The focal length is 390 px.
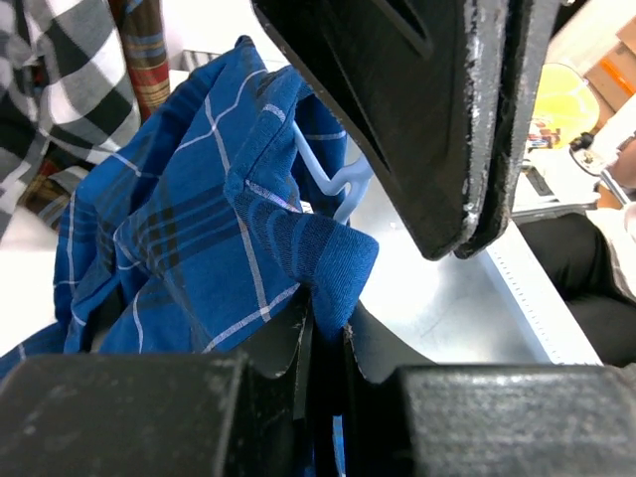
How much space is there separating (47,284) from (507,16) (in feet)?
1.59

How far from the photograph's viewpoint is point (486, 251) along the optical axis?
74.1cm

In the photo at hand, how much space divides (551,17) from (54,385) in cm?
8.8

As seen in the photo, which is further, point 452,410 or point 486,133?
point 486,133

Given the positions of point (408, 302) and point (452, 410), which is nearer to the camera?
point (452, 410)

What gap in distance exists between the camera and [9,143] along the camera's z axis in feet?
1.37

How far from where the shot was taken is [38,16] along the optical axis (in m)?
0.30

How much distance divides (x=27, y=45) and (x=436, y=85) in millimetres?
404

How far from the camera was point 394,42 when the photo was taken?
0.245ft

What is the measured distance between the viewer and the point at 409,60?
0.07m

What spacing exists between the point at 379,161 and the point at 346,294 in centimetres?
3.4

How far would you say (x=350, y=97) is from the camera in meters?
0.09

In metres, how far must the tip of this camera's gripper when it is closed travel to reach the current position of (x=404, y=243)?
0.53

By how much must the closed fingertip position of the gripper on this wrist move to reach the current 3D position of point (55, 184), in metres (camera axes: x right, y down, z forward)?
(-0.318, -0.084, 0.305)

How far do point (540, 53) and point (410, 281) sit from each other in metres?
0.57

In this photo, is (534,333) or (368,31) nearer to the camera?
(368,31)

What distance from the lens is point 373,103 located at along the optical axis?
0.08m

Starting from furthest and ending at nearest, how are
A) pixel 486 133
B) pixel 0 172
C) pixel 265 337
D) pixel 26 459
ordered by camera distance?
pixel 0 172
pixel 265 337
pixel 486 133
pixel 26 459

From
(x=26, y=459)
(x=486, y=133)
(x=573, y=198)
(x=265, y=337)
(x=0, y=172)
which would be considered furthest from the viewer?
(x=573, y=198)

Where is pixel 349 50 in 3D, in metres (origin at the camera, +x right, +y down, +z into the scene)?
(0.006, -0.043, 0.088)

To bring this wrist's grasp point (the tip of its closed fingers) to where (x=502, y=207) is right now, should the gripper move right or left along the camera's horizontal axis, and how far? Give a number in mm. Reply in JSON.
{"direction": "right", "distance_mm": 33}

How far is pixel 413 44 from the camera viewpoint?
0.231 ft

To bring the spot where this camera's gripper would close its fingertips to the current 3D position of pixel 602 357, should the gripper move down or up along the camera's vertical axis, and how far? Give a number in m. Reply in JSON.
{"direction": "down", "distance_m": 0.218}

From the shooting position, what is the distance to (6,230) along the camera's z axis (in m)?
0.42

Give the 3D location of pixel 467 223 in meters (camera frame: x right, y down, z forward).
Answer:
(0.026, -0.003, 0.070)

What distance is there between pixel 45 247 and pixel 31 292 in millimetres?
54

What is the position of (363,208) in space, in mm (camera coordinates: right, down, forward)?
(69, -53, 670)
